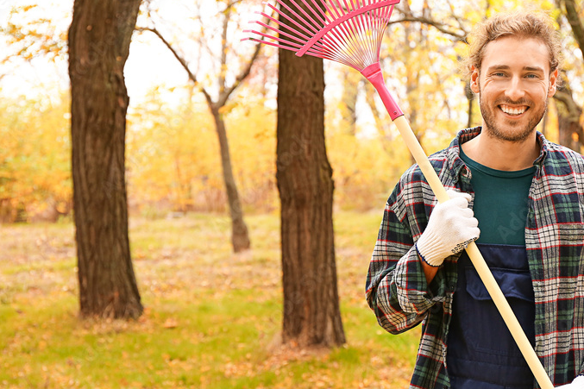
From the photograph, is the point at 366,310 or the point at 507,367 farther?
the point at 366,310

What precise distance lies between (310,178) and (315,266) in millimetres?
858

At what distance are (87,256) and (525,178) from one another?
679 cm

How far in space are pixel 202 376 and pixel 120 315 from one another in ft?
6.76

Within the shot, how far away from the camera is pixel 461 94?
14.6 meters

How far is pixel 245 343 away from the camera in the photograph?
24.8ft

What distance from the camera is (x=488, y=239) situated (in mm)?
2189

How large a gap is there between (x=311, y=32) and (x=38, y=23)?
7.89 meters

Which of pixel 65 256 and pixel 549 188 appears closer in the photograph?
pixel 549 188

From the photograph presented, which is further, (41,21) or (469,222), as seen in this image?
(41,21)

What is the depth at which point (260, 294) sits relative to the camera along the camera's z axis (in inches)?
393

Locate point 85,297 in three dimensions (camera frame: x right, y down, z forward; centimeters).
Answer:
(-238, 119, 825)

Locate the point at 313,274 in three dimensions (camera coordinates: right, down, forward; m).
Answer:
(0.21, 0.78, 6.71)

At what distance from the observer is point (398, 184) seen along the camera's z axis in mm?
2380

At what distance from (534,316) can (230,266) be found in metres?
10.5

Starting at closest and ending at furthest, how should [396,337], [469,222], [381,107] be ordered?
1. [469,222]
2. [396,337]
3. [381,107]

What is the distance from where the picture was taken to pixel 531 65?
215 cm

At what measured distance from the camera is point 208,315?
8821 mm

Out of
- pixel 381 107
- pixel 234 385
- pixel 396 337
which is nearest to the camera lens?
pixel 234 385

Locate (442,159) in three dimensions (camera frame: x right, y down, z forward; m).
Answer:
(0.52, -0.12, 2.35)

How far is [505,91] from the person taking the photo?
7.00 feet

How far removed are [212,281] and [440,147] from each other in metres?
5.53

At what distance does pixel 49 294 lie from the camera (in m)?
10.0
